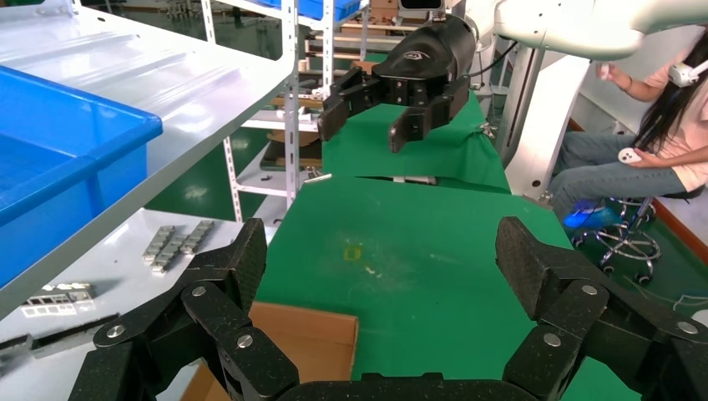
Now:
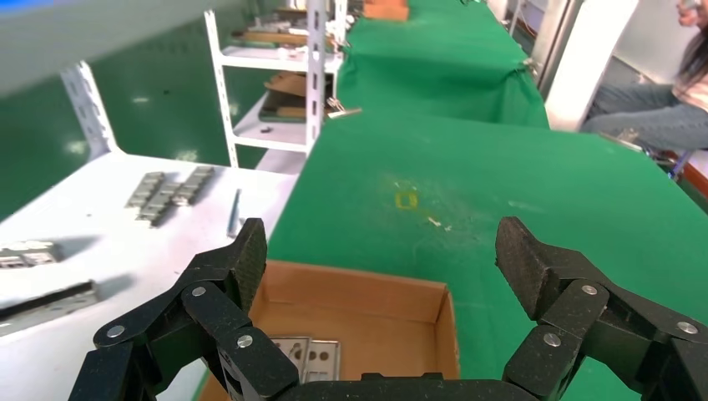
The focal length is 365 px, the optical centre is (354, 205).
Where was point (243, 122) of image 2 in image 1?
[246, 170]
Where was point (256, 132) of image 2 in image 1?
[257, 180]
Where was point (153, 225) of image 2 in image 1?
[164, 269]
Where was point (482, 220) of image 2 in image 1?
[407, 270]
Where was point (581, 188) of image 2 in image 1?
[492, 243]
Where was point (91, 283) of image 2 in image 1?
[117, 315]
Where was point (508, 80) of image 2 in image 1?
[469, 140]
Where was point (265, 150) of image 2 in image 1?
[264, 197]
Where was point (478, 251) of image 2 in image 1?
[397, 293]
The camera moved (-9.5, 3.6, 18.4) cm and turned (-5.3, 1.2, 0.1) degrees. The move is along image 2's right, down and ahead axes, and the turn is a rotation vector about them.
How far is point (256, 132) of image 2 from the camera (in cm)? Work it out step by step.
Match in image 1: (257, 180)
Lens distortion: small
Without the rotation = (257, 180) rotated by (5.3, -1.2, -0.1) degrees = (248, 146)
Parallax in y = 146 - 132 = 14 px
Pixels from centre = 146 - 205 = -59 px
Depth = (focal length · move down - pixels from centre · move ahead) / parallax = (365 · 3.6 - (-59) · 18.4) / 14 = (1314 - (-1085.6)) / 14 = 2399.6 / 14 = 171.4 cm
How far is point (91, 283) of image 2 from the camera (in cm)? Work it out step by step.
Match in image 1: (117, 315)
Lens distortion: small
Without the rotation = (117, 315) rotated by (5.3, -1.2, -0.1) degrees = (112, 281)
Parallax in x = 112 - 91 = 21 px
Pixels from centre = 112 - 354 = -242 px
Depth = (focal length · move right - pixels from centre · move ahead) / parallax = (365 · (-9.5) - (-242) · 18.4) / 21 = (-3467.5 - (-4452.8)) / 21 = 985.3 / 21 = 46.9 cm
